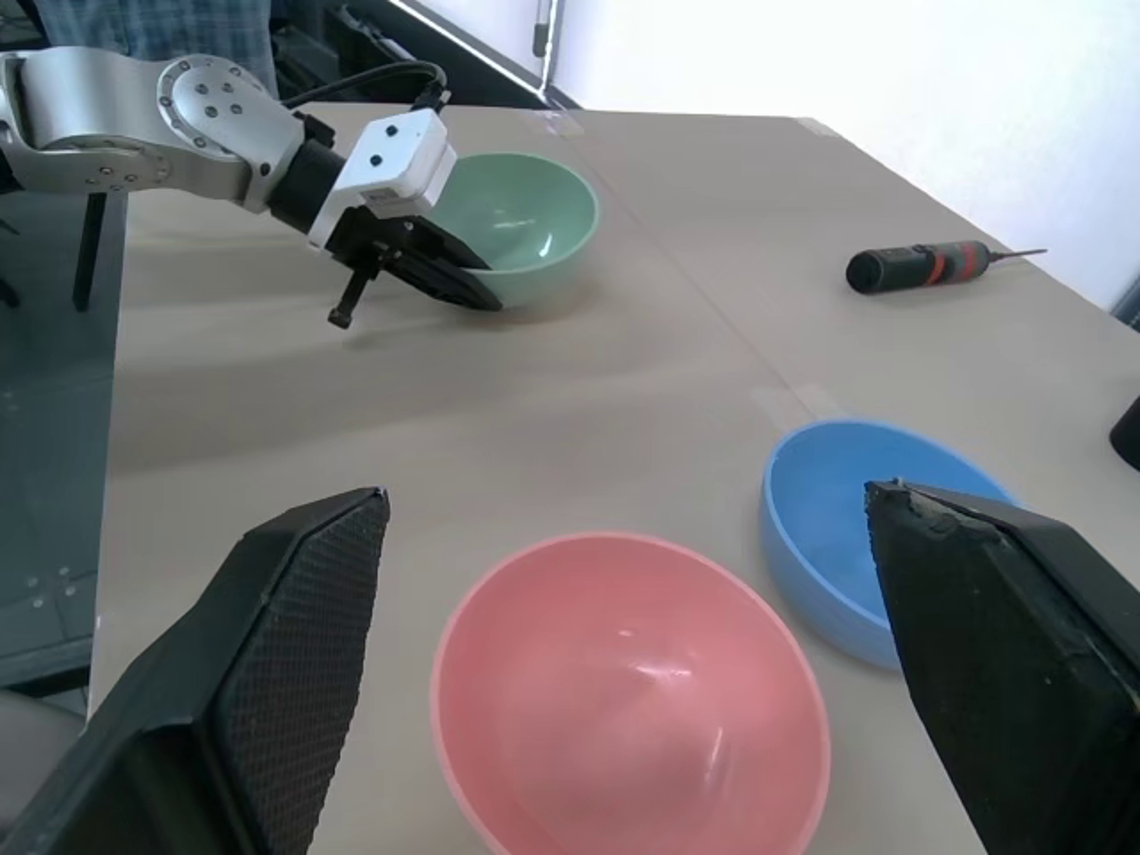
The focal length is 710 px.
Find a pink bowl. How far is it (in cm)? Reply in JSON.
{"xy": [633, 684], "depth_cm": 29.1}
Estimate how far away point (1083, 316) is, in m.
0.615
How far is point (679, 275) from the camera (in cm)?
54.4
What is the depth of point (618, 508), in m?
0.361
